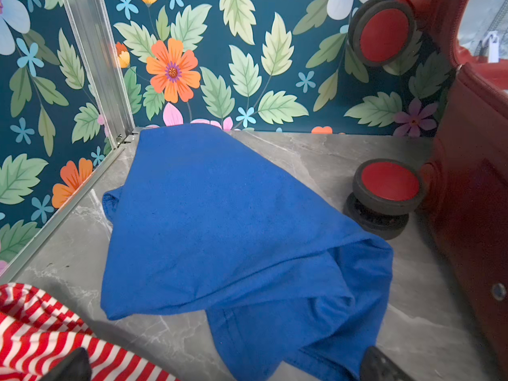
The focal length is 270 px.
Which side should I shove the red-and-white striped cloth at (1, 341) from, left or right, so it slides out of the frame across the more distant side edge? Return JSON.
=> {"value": "left"}
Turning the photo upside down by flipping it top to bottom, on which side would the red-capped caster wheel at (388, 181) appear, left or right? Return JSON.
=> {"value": "right"}
